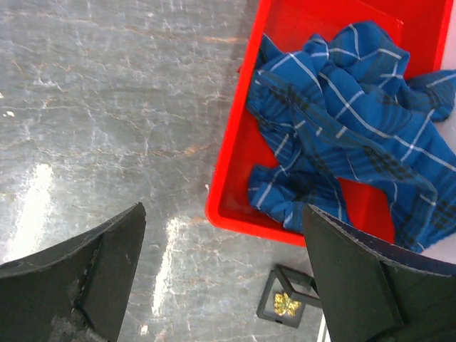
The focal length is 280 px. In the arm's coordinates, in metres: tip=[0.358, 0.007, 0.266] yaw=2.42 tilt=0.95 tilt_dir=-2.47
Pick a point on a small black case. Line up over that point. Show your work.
Small black case: pixel (268, 293)
Going straight down, the gripper lands at: (181, 198)
Gap right in the picture ≈ 0.128 m
Gap up in the picture ≈ -0.143 m
Picture right, in the arm's axes = (cos(yaw), sin(yaw)) = (cos(2.42), sin(2.42)) = (-0.751, 0.661)
Picture up, in the arm's axes = (-sin(yaw), cos(yaw)) = (-0.661, -0.751)
Move = gap right × picture right + gap up × picture up = 0.128 × (-0.751, 0.661) + (-0.143) × (-0.661, -0.751) = (-0.002, 0.192) m
New position = tip + move = (0.358, 0.007) + (-0.002, 0.192) = (0.356, 0.199) m
Length of the move = √((-0.002)² + 0.192²) = 0.192 m
Already lined up (within 0.02 m)? 0.192 ≥ 0.02, so no
